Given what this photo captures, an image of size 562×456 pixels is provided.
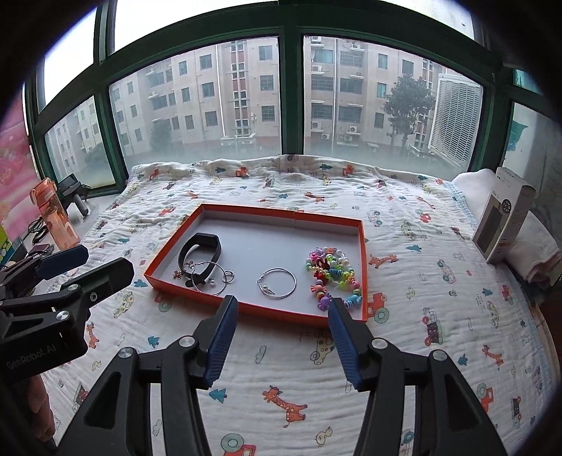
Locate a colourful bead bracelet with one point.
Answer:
[332, 277]

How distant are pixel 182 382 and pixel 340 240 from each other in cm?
32.4

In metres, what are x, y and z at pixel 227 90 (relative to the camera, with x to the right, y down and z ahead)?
(-0.143, -0.394, 0.444)

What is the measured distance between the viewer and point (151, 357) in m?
0.07

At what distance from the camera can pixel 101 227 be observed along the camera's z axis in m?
0.41

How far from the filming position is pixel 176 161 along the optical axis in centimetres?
58.4

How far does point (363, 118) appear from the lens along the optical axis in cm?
46.6

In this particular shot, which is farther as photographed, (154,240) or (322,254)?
(154,240)

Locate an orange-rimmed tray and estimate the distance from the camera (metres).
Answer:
[258,310], 0.233 metres

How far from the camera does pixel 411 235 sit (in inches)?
13.84

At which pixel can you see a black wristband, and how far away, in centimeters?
[200,246], 34.6 centimeters

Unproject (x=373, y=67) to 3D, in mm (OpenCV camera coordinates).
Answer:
(226, -432, 365)

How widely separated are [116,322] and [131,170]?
0.54 meters

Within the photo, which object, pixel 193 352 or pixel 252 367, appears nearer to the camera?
pixel 193 352

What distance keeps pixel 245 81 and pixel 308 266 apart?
1.559ft

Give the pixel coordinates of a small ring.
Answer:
(228, 277)

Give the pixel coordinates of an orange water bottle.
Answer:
(54,212)

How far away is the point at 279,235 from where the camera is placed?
1.192ft

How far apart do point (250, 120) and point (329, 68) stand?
24.8 centimetres

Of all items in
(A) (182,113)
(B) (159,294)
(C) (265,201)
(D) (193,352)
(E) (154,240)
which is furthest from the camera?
(A) (182,113)

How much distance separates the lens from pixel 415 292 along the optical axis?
10.21 inches

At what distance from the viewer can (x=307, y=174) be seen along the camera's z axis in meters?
0.51
